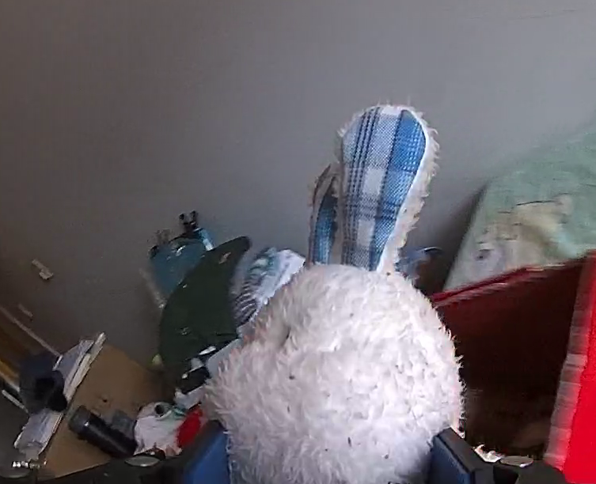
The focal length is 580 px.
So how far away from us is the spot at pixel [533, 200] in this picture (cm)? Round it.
63 centimeters

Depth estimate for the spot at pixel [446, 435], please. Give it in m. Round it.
0.12 meters

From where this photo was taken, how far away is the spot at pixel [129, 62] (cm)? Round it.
92 centimeters

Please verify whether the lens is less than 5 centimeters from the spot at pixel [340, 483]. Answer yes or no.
no

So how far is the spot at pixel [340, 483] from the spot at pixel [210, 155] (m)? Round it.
0.92 meters

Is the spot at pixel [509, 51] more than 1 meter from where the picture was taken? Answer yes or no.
no

